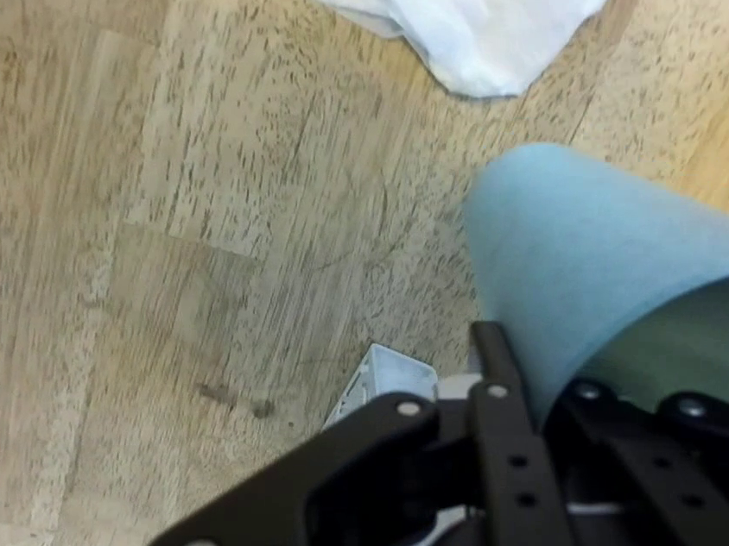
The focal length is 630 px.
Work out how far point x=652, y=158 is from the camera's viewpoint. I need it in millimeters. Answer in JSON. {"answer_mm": 313}
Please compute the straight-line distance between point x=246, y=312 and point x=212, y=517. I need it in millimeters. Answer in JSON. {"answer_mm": 242}
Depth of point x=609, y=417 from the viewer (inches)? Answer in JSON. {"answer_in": 4.5}
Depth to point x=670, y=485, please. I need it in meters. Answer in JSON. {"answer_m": 0.089}
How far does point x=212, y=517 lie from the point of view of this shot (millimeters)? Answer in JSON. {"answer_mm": 92}
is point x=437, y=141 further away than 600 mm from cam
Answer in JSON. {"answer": false}
